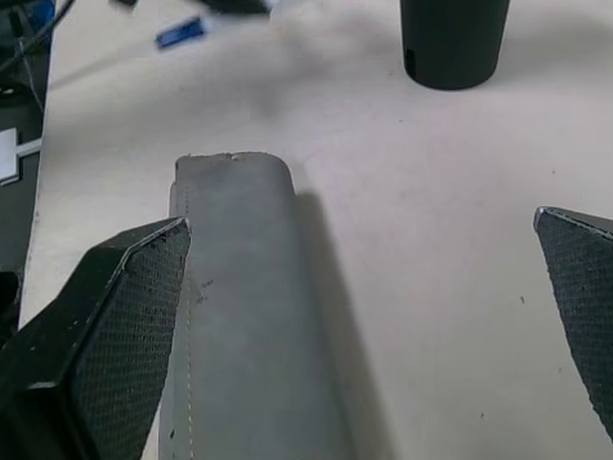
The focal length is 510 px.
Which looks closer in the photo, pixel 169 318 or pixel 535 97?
pixel 169 318

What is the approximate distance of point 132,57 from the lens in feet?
1.222

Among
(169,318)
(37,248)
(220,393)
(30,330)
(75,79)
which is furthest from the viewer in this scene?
(75,79)

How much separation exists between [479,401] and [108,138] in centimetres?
25.1

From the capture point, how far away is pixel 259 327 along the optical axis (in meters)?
0.177

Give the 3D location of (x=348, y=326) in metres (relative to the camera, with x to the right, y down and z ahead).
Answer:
(0.016, 0.038, 0.201)

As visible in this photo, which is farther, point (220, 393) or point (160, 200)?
point (160, 200)

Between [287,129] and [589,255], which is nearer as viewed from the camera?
[589,255]

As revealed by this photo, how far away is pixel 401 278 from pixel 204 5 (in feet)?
0.625

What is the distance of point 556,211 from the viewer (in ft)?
0.316

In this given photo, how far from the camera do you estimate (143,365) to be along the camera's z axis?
0.078 metres

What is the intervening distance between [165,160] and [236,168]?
7.0 cm

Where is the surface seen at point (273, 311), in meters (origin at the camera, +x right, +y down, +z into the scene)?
(-0.012, 0.029, 0.181)

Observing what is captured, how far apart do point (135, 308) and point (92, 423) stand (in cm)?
1.8

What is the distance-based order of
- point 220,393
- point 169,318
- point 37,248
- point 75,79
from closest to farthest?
point 169,318
point 220,393
point 37,248
point 75,79

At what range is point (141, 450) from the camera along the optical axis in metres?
0.078

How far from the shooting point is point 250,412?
15.7 cm

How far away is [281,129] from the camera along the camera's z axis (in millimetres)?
288

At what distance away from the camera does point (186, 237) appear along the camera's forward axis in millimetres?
104

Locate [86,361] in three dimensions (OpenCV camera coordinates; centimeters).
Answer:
(-2.7, 1.6, 6.2)

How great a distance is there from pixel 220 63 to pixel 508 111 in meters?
0.192

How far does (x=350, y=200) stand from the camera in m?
0.245

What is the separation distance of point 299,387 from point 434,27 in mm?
198
